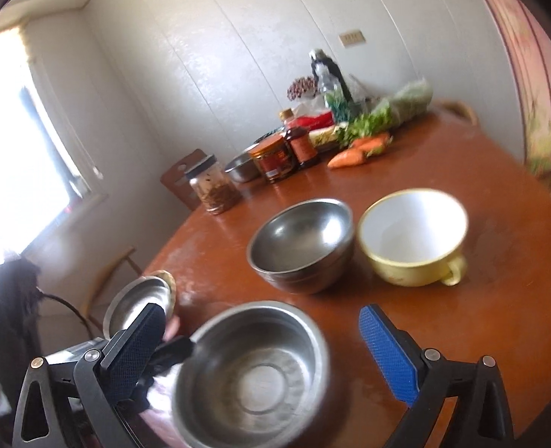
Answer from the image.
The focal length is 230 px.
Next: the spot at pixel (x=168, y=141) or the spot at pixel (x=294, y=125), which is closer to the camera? spot at pixel (x=294, y=125)
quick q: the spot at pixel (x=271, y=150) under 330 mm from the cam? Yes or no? No.
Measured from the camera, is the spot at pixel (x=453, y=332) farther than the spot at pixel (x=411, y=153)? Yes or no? No.
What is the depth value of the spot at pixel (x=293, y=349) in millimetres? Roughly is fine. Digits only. 191
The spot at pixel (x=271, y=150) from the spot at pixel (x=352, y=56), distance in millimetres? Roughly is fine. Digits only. 887
